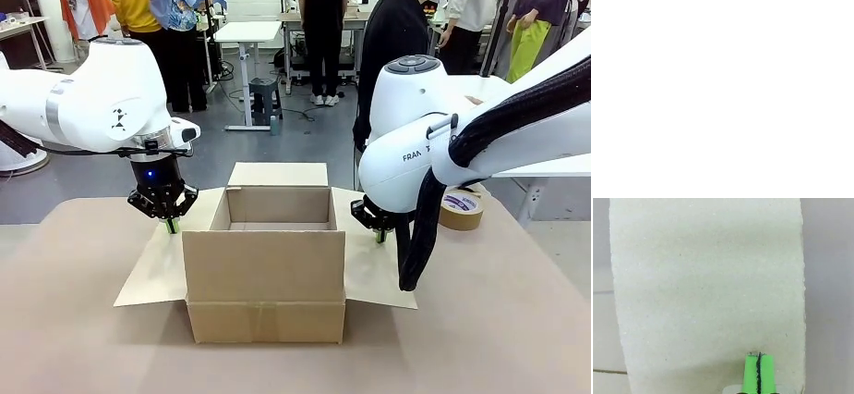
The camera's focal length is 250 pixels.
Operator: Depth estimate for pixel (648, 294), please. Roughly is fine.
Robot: 6 in.
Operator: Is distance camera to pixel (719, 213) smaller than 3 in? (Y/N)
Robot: N.
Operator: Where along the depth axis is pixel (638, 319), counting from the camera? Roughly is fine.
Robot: 6 in.
